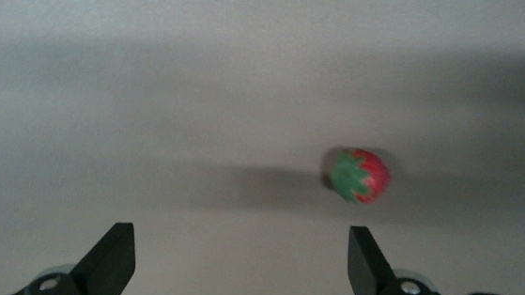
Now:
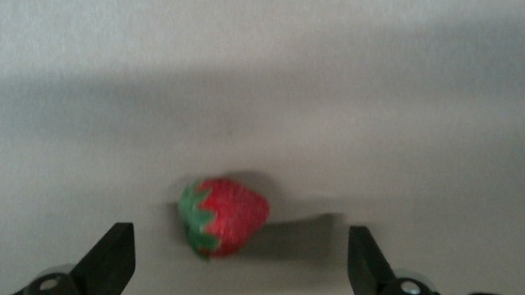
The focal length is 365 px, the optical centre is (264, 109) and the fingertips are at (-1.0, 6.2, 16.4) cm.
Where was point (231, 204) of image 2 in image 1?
[378, 168]
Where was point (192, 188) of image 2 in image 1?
[348, 154]
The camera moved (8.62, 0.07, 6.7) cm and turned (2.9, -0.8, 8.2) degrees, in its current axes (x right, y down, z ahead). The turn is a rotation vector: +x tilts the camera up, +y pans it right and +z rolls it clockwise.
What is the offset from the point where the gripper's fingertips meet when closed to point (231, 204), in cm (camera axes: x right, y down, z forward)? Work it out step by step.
Same point in image 1: (378, 168)
Lens distortion: small
With the camera's turn undone = (378, 168) rotated by (-2.9, 0.8, -8.2) degrees = (393, 170)
Disparity in x = 393 - 231 = 162 px
Pixels from centre = 393 - 264 = 129 px
Depth = (focal length · move right - pixels from centre · move ahead) / disparity = (365 · 8.62 - 129 · 6.7) / 162 = (3146.3 - 864.3) / 162 = 2282 / 162 = 14.1 cm
Right of the camera = (x - centre x) · depth / focal length = (231 - 264) · 14.1 / 365 = -1.3 cm
Down from the camera = (y - centre y) · depth / focal length = (204 - 109) · 14.1 / 365 = 3.7 cm
Offset = (right, down, depth) - fingertips = (-1.3, 3.7, 14.1) - (-1.0, 6.2, 16.4) = (-0.3, -2.5, -2.3) cm
Would the fingertips close on that exact spot? no
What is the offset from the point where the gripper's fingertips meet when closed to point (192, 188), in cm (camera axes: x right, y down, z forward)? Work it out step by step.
Same point in image 1: (348, 154)
Lens distortion: small
With the camera's turn undone = (348, 154) rotated by (-2.9, 0.8, -8.2) degrees = (361, 160)
Disparity in x = 361 - 192 = 169 px
Pixels from centre = 361 - 264 = 97 px
Depth = (focal length · move right - pixels from centre · move ahead) / disparity = (365 · 8.62 - 97 · 6.7) / 169 = (3146.3 - 649.9) / 169 = 2496.4 / 169 = 14.8 cm
Right of the camera = (x - centre x) · depth / focal length = (192 - 264) · 14.8 / 365 = -2.9 cm
Down from the camera = (y - centre y) · depth / focal length = (188 - 109) · 14.8 / 365 = 3.2 cm
Offset = (right, down, depth) - fingertips = (-2.9, 3.2, 14.8) - (-1.0, 6.2, 16.4) = (-1.9, -3.0, -1.6) cm
Would the fingertips close on that exact spot? no
